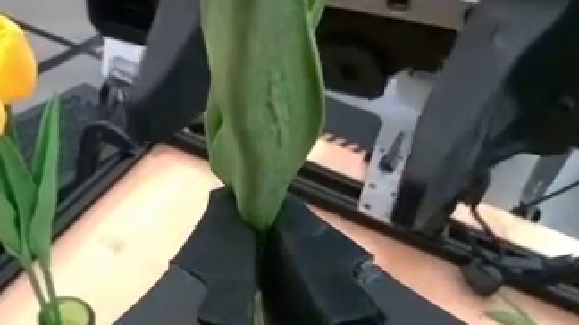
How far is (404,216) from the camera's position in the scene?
0.329 ft

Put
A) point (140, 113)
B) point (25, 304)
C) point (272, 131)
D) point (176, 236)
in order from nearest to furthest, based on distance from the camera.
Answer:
point (272, 131) → point (140, 113) → point (25, 304) → point (176, 236)

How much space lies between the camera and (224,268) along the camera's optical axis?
0.07 metres

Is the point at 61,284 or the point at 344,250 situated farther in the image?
the point at 61,284

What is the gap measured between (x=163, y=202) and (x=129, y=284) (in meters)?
0.14

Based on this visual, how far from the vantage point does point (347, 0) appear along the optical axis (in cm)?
16.2

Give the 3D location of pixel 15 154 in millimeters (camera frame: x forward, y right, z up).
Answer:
(288, -145, 4)

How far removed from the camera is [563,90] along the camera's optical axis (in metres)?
0.15

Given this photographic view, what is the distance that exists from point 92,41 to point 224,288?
11.019 feet

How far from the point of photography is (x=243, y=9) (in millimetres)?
81

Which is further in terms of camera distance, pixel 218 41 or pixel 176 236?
pixel 176 236

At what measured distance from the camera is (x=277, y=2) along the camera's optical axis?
0.267 ft

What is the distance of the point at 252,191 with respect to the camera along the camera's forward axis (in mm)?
91

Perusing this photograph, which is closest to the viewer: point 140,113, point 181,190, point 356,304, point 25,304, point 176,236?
point 356,304

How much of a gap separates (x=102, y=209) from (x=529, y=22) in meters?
0.59

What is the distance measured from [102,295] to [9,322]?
0.09 m

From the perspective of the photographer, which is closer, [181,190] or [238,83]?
[238,83]

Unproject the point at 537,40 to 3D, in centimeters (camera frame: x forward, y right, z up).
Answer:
(12.3, 4.9, 2.5)

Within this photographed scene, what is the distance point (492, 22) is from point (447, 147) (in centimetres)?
3.7

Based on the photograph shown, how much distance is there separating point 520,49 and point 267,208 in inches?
2.46

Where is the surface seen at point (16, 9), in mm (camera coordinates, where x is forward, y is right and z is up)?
(3209, -1622, 909)

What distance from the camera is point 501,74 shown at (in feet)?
0.38

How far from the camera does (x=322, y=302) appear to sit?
0.224 feet
